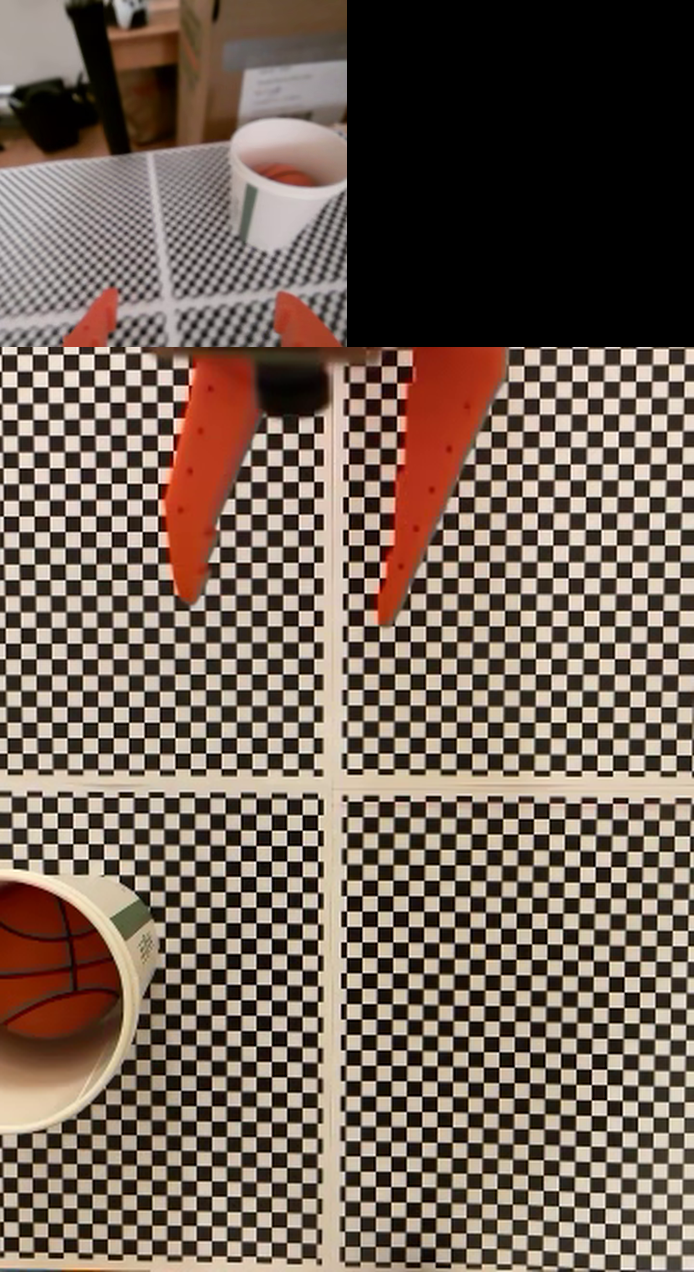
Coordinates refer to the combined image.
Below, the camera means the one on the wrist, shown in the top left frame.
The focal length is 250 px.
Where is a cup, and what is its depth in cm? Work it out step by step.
Location: (279, 209)
Endpoints: (232, 217), (324, 127)
Span in pixels = sqrt((324 - 232)^2 + (217 - 127)^2) = 129 px
True span: about 11.2 cm
Depth = focal length * true span / span in pixels = 250 * 11.2 / 129 = 21.7 cm
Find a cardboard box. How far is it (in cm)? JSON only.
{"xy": [279, 58], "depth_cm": 40.2}
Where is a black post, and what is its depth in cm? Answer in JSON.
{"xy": [99, 80], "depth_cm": 29.9}
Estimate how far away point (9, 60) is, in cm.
162.5
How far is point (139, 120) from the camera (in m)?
1.16
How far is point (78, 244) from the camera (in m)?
0.25
